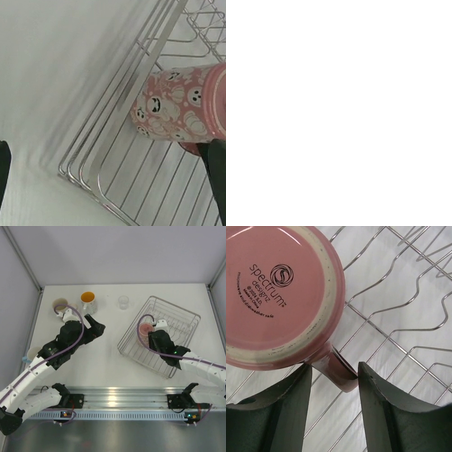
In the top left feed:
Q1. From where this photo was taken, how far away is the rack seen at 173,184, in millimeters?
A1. Looks like 516 mm.

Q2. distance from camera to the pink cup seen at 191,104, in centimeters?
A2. I'd say 35.3 cm.

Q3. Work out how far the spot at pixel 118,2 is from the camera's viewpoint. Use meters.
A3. Somewhere near 0.467 m.

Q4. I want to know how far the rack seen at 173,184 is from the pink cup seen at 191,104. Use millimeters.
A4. 199 mm

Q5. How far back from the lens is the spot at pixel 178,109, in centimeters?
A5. Looks like 36.6 cm.

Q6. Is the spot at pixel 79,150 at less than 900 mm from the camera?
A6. Yes.

